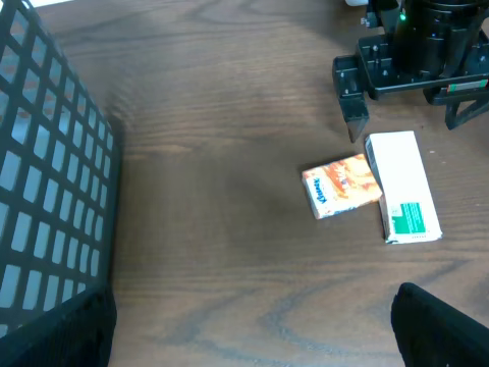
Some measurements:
[request] Distance the end effector must still advance to draw level with the grey basket at (22, 154)? Roughly is fine.
[reply] 15 centimetres
[request] The grey basket at (22, 154) right of the gripper?
[reply] nope
